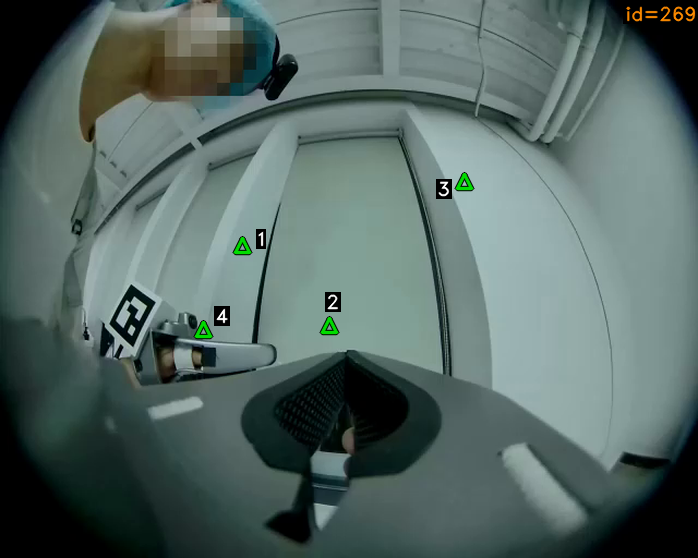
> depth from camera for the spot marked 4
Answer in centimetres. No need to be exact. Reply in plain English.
Approximately 37 cm.
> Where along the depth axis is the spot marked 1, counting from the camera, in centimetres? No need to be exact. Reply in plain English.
Roughly 55 cm from the viewpoint.
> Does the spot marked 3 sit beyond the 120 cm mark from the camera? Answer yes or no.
No
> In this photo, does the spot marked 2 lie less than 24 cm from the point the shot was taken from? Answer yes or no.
No
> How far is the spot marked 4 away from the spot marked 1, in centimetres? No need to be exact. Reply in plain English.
Best guess: 32 cm.
